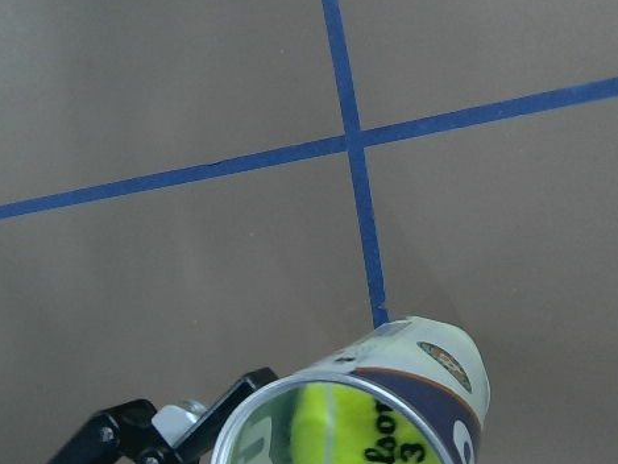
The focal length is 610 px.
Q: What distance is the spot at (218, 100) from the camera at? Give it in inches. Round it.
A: Roughly 16 inches.
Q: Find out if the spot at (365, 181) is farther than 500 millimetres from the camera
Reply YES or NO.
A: NO
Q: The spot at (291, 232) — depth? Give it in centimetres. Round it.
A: The spot at (291, 232) sits about 39 centimetres away.
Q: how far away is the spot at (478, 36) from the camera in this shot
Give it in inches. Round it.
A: 14 inches.
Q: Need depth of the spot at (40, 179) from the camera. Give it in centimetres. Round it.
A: I'd estimate 44 centimetres.
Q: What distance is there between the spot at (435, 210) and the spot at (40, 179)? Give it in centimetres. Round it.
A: roughly 28 centimetres
